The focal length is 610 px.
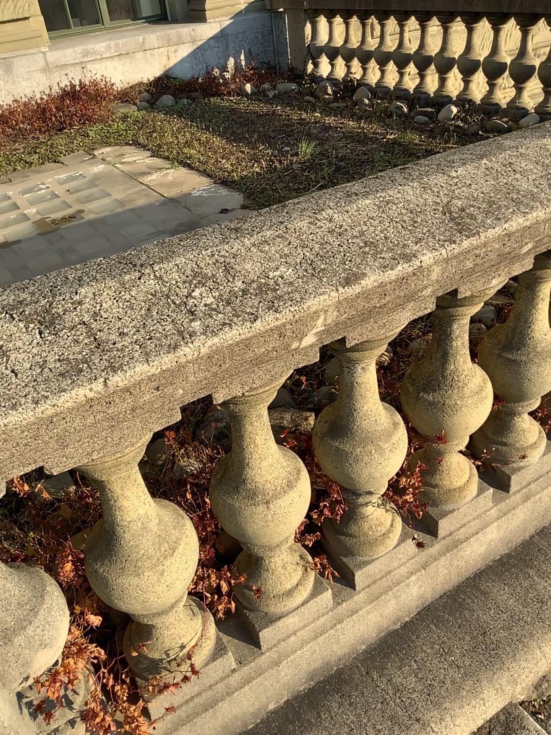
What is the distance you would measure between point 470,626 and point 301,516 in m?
0.64

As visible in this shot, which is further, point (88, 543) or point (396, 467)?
point (396, 467)

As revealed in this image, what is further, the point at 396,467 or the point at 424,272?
the point at 396,467

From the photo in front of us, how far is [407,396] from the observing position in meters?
1.42

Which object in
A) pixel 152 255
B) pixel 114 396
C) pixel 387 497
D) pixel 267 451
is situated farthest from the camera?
pixel 387 497

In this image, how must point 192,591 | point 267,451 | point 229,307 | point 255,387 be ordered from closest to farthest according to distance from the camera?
point 229,307 < point 255,387 < point 267,451 < point 192,591

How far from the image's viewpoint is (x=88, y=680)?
43.0 inches

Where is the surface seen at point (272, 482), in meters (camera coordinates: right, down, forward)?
(0.00, 0.23, 1.15)

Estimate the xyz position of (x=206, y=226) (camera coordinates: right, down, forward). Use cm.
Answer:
(-11, -22, 102)

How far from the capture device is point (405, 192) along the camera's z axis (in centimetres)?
105

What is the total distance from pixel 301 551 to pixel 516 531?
66 centimetres

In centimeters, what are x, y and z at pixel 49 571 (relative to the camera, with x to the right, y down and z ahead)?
(-42, 40, 114)

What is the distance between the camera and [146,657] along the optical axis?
1223mm

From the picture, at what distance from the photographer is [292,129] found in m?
4.62

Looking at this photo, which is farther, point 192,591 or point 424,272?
point 192,591

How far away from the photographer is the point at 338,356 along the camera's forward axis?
3.86 feet

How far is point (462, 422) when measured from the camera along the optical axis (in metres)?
1.37

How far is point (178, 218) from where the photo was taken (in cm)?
343

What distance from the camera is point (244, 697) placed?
1301 millimetres

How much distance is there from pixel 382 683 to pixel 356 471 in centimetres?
56

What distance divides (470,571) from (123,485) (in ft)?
3.44

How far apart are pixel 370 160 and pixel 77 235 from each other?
6.15ft

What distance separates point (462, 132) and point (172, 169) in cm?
214
